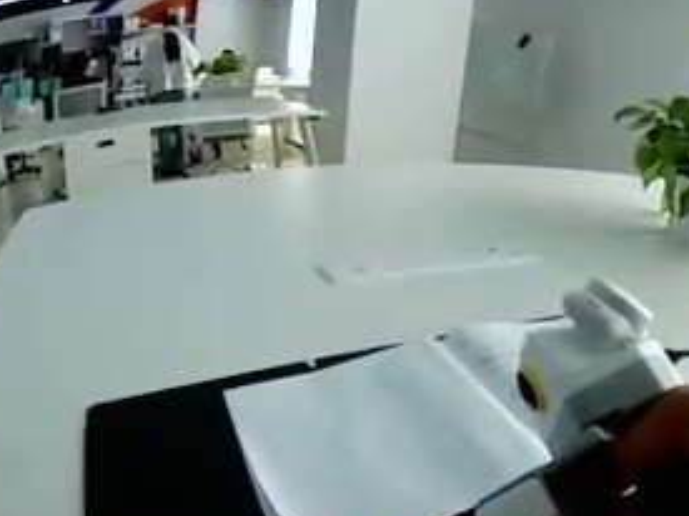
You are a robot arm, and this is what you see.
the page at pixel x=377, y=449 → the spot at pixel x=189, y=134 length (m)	4.28
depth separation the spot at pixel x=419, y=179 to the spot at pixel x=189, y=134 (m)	3.14
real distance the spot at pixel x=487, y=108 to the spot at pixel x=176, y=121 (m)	2.21
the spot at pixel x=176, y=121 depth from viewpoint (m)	2.28
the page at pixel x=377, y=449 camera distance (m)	0.32
